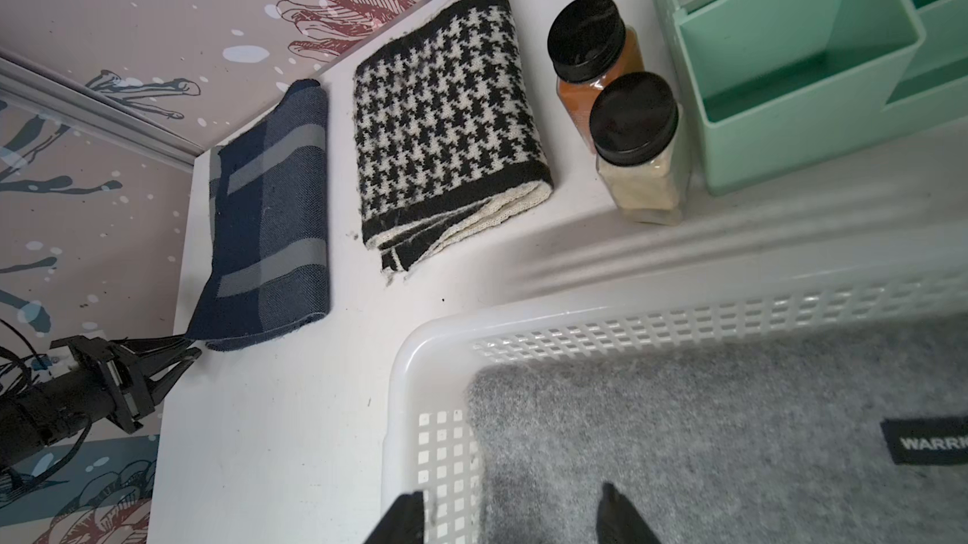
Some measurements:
Measured against the claw, the grey cloth at x=819, y=540 lies right.
To be level with the grey cloth at x=819, y=540, the gripper must still advance 47 mm.
The forward offset of the black label from the gripper's fingertips along the gripper's pointing direction is 54 mm.
I need to move sideways to line up with the black label, and the move is 184 mm right.
The vertical component of the grey cloth at x=819, y=540's offset from the gripper axis, in the wrist image, is 83 mm down.
